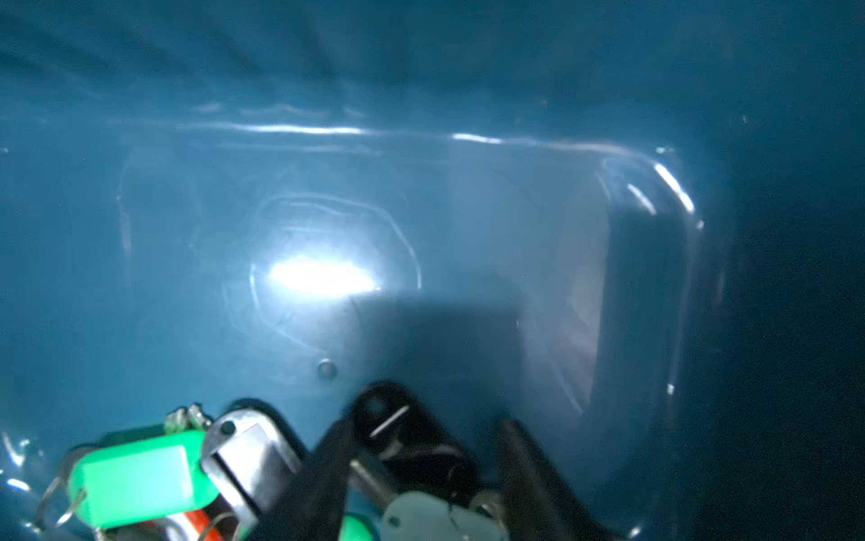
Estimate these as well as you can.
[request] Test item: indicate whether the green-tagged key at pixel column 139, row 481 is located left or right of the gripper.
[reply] left
